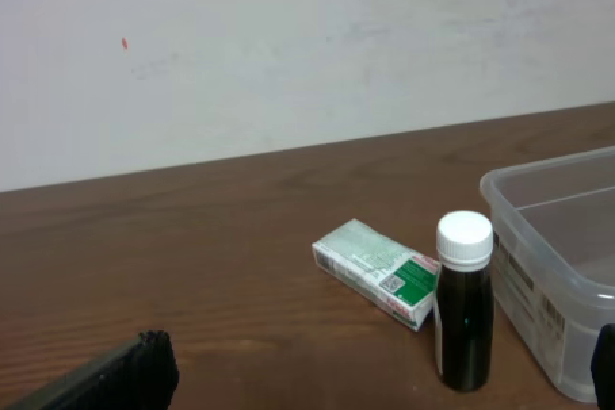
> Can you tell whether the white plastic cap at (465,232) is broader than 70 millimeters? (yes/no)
No
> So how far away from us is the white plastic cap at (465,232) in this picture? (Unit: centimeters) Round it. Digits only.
23
